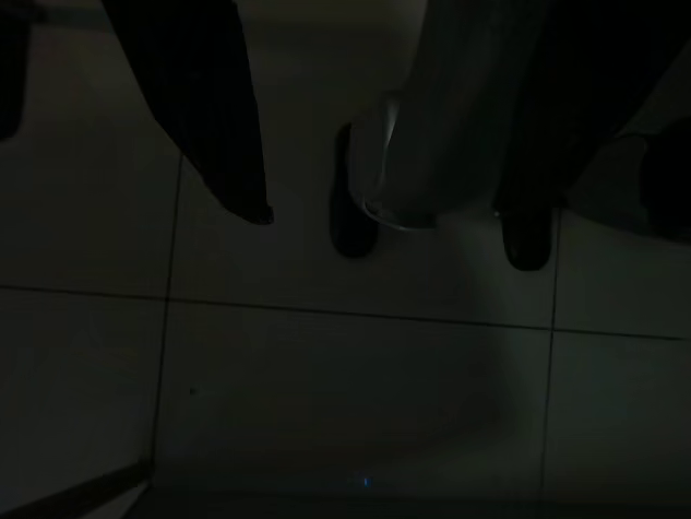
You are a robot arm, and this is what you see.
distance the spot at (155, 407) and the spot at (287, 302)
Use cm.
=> 24.1 cm
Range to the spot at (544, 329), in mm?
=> 661 mm
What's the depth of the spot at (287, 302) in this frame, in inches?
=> 24.9 in
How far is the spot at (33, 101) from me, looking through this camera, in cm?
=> 62.8 cm
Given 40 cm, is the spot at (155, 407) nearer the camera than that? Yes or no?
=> no
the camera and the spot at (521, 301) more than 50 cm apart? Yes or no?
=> yes
